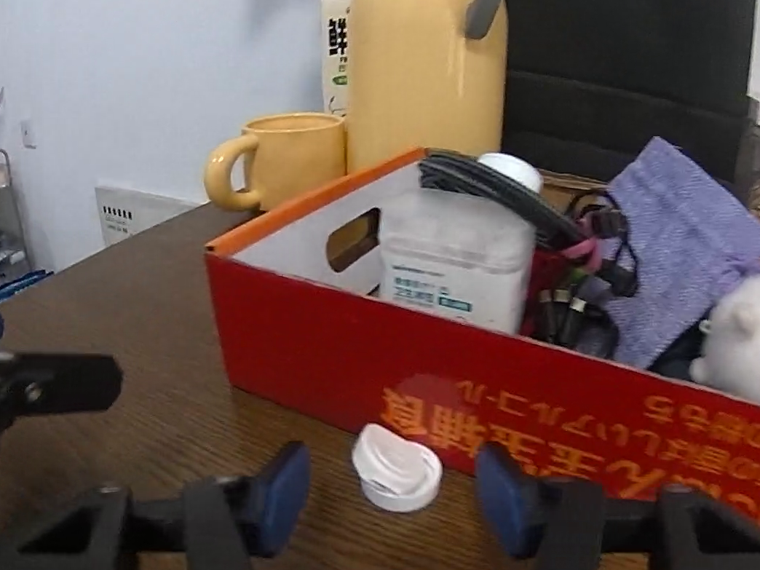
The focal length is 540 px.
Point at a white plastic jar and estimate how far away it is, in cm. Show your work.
Position in the image: (455, 266)
Opposite edges: (379, 243), (529, 273)
Apparent size = √((529 − 379)² + (273 − 243)²) = 153 px
Real size ≈ 6.7 cm
Depth = focal length × real size / apparent size = 540 × 6.7 / 153 = 23.6 cm
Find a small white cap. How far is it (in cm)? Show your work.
Position in the image: (397, 468)
Opposite edges: (351, 453), (438, 494)
Apparent size = √((438 − 351)² + (494 − 453)²) = 96 px
Real size ≈ 3.5 cm
Depth = focal length × real size / apparent size = 540 × 3.5 / 96 = 19.7 cm
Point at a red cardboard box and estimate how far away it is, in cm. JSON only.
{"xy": [466, 383], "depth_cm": 18.3}
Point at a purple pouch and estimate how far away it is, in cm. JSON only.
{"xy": [684, 252], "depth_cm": 23.1}
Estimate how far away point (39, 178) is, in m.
1.27
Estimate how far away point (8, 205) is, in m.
1.38
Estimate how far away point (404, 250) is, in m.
0.23
